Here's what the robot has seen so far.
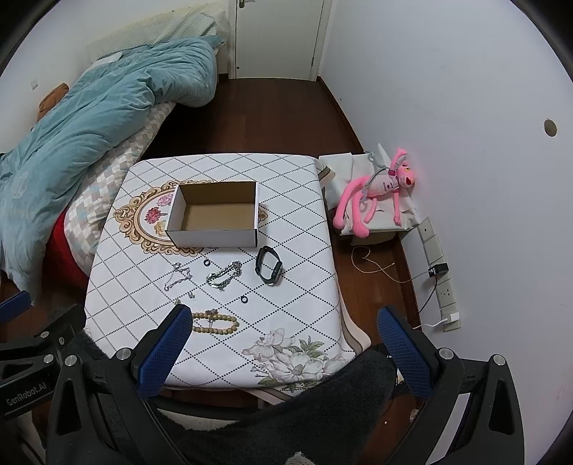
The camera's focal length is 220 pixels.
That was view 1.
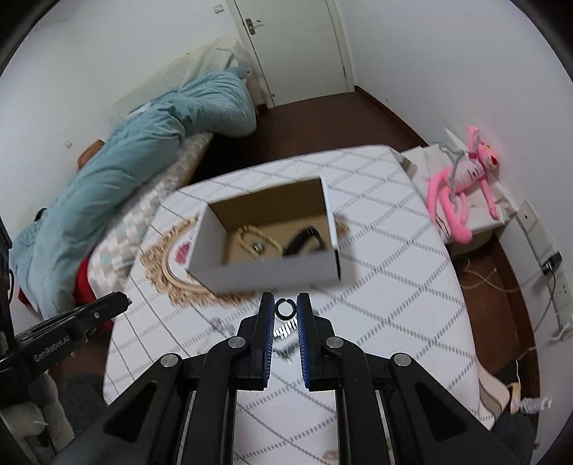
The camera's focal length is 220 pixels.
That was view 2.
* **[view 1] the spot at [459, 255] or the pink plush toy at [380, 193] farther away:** pink plush toy at [380, 193]
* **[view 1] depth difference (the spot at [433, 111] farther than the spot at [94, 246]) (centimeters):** 15
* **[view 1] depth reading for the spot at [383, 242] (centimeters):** 101
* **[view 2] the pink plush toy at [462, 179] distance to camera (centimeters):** 53
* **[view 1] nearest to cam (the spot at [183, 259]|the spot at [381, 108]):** spot at [183, 259]
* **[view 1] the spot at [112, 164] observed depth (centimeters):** 51
